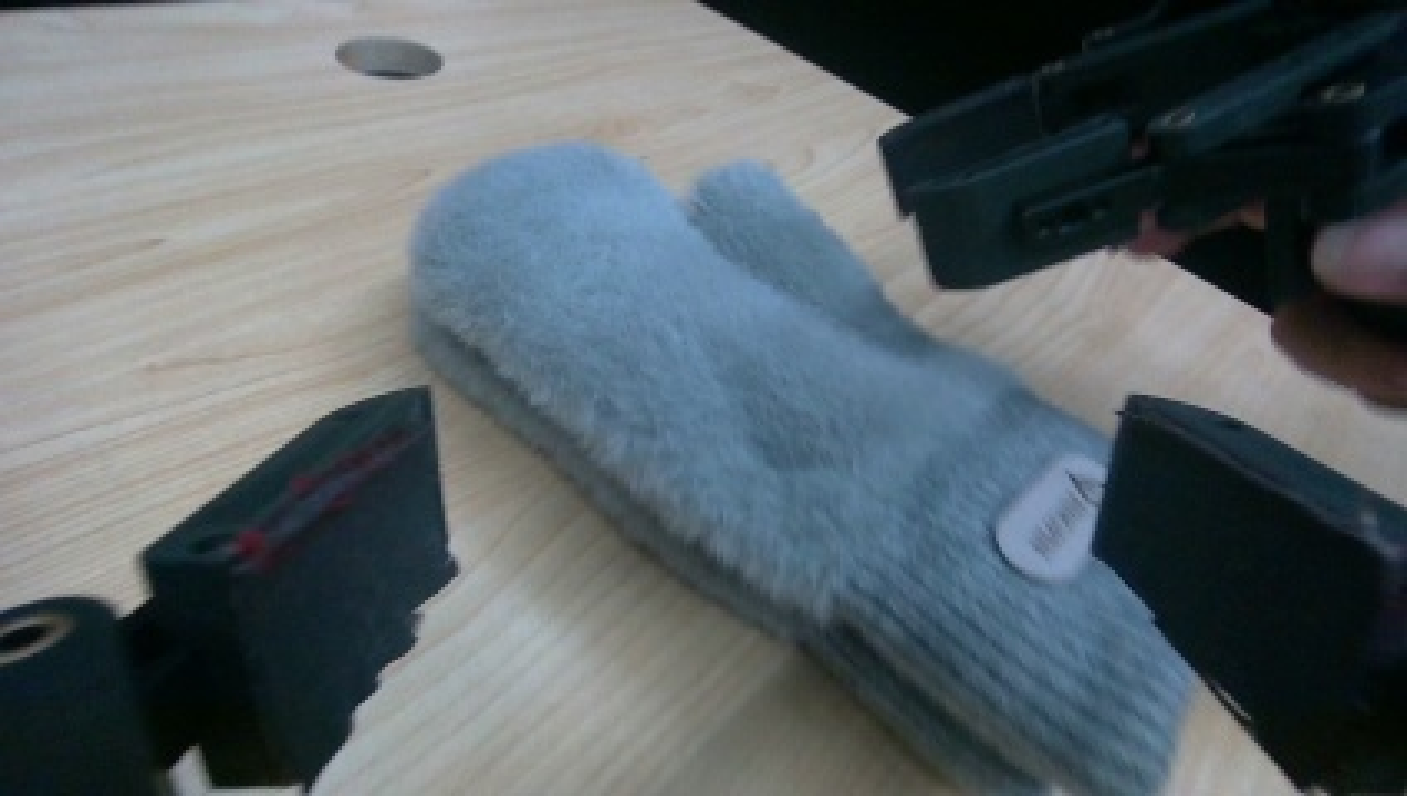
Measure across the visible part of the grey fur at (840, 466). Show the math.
Physical size: about 20.4 cm
Edges: (472, 174), (1173, 731)
Size in the image = sqrt((1173 - 472)^2 + (731 - 174)^2) = 895 px
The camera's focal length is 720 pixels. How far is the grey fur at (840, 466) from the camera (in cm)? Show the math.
Distance = focal length * physical size / size in the image = 720 * 20.4 / 895 = 16.4 cm
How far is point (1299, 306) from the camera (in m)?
0.186
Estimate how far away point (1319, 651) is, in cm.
6.7
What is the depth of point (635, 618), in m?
0.178
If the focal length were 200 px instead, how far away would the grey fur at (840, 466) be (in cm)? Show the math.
Distance = focal length * physical size / size in the image = 200 * 20.4 / 895 = 4.6 cm
